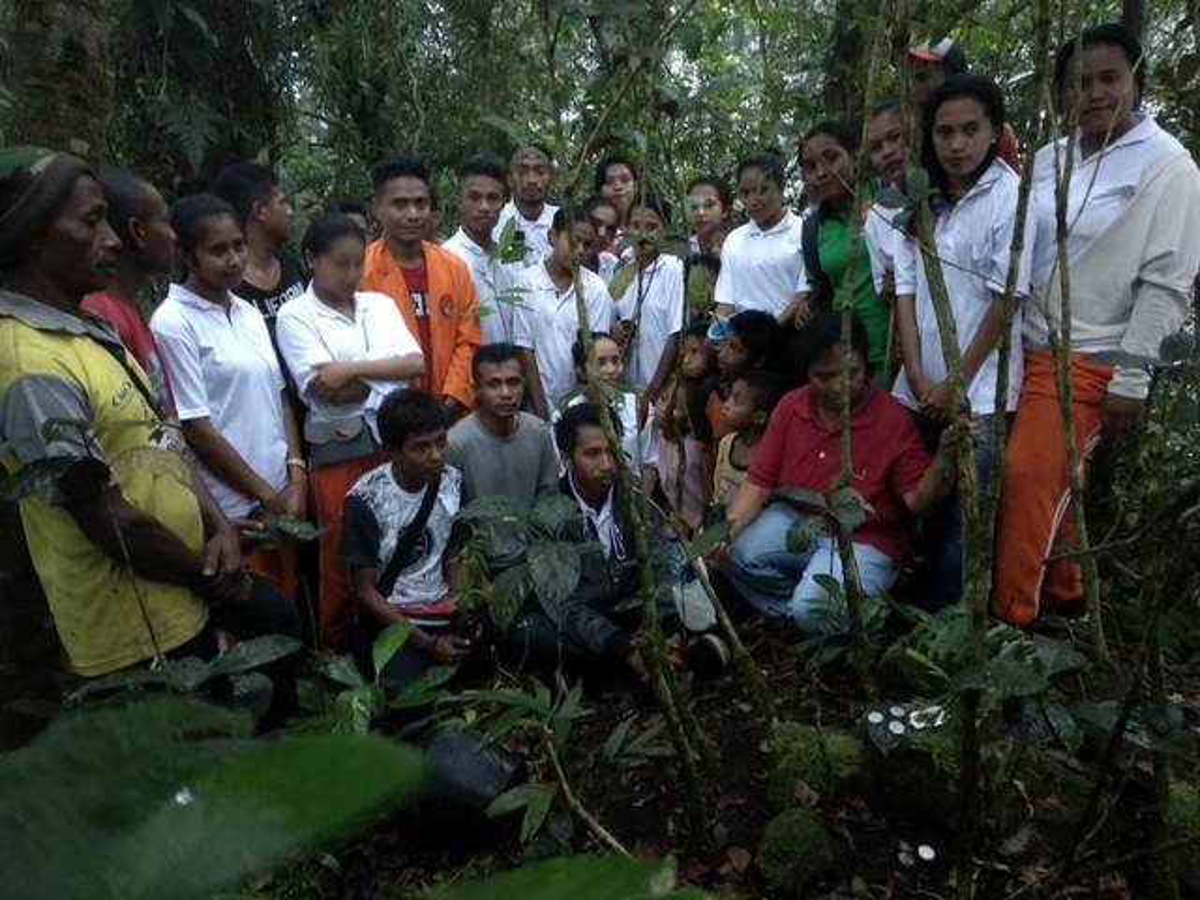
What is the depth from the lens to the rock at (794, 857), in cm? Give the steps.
Edges: (794, 807), (794, 896)
Physical size across the line of sight: about 21.4 cm
Size in pixels = 896 - 807 = 89 px
Focal length: about 980 px
Depth = focal length * physical size / size in pixels = 980 * 21.4 / 89 = 235.6 cm
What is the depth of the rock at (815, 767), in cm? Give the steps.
Edges: (769, 762), (864, 762)
Physical size across the line of sight: about 25.0 cm
Size in pixels = 864 - 769 = 95 px
Depth = focal length * physical size / size in pixels = 980 * 25.0 / 95 = 257.9 cm
